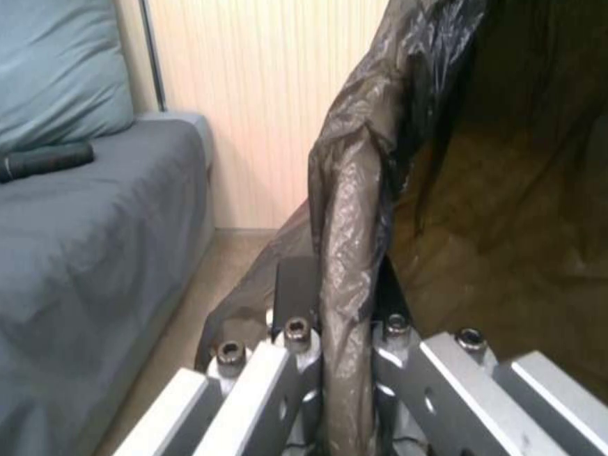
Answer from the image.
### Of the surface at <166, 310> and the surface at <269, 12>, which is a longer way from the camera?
surface at <269, 12>

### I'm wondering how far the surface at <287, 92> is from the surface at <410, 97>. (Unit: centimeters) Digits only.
82.8

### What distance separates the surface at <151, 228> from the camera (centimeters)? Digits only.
62.2

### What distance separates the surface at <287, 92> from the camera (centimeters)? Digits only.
90.6

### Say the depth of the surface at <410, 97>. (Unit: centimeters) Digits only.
11.6

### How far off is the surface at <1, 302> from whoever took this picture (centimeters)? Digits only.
37.0

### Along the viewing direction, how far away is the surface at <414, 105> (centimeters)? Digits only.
11.8

